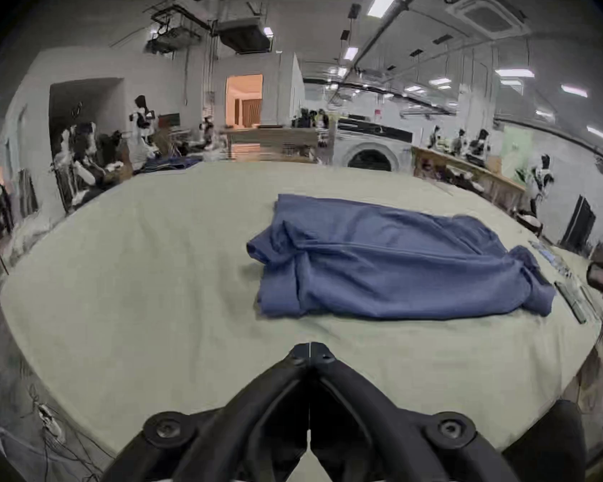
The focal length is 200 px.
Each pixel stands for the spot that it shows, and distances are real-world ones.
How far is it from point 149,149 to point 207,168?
10.099 feet

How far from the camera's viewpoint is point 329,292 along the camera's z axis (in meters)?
0.223

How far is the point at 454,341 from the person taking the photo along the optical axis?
174mm

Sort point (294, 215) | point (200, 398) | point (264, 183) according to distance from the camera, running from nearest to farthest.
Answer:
point (200, 398) < point (294, 215) < point (264, 183)

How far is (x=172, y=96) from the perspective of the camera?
12.649 ft

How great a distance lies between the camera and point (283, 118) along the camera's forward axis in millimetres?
5394

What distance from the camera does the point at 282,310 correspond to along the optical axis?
0.209 m

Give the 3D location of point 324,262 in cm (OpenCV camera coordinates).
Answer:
(3.0, 2.8, 26.0)

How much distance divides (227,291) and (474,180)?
483.1 cm

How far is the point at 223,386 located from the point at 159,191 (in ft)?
2.025

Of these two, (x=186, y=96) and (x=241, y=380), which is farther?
(x=186, y=96)

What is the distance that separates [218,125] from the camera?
5359 mm

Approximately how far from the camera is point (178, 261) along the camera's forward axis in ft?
0.881

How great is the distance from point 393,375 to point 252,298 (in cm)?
17.0

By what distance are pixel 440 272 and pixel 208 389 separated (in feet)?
1.055

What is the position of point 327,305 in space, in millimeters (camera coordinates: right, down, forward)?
(29, 71, 214)

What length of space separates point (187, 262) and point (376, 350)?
27.0 centimetres

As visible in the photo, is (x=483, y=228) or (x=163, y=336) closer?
(x=163, y=336)

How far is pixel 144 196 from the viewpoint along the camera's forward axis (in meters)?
0.509

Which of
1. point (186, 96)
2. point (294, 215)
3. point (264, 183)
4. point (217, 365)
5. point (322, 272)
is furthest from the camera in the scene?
point (186, 96)

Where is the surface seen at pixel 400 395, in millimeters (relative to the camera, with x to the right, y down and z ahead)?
(88, 135, 131)

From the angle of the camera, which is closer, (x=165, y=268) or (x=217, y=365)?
(x=217, y=365)

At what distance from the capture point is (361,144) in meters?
1.318
